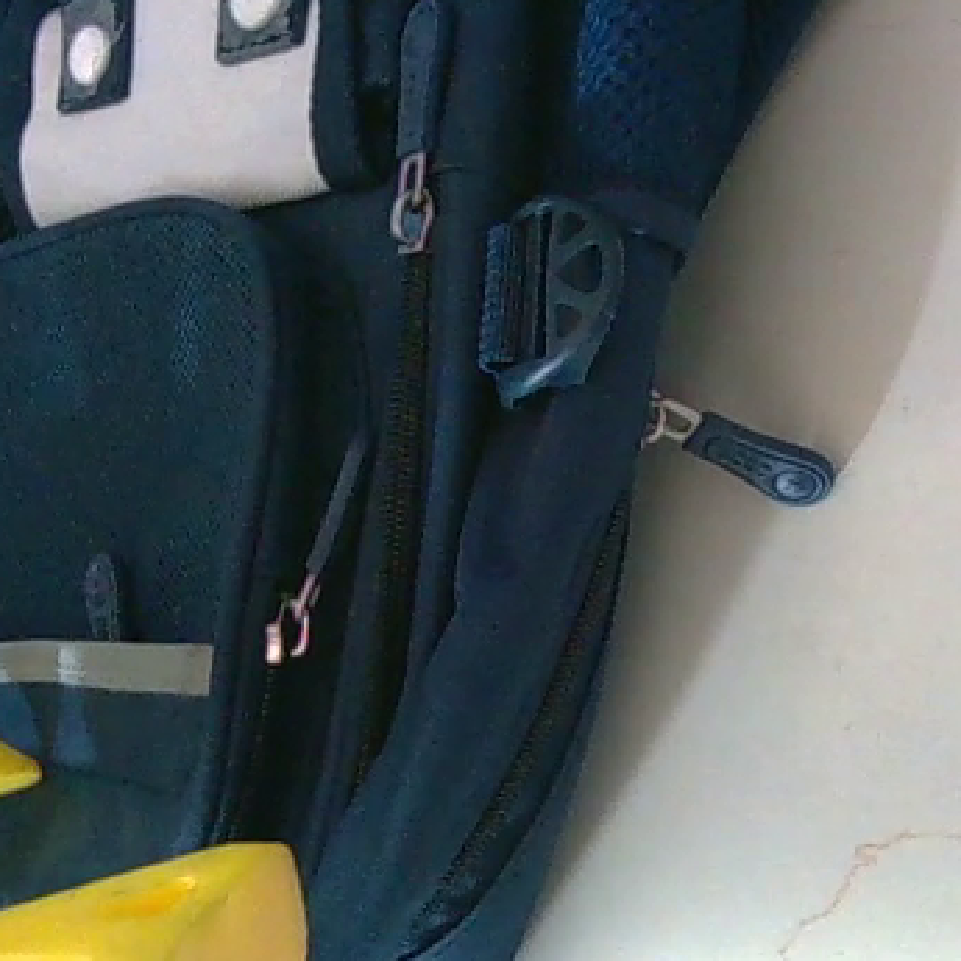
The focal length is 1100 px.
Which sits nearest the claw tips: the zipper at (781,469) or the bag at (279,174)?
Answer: The zipper.
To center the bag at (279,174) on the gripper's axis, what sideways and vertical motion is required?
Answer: 3.1 inches left, 1.3 inches up.
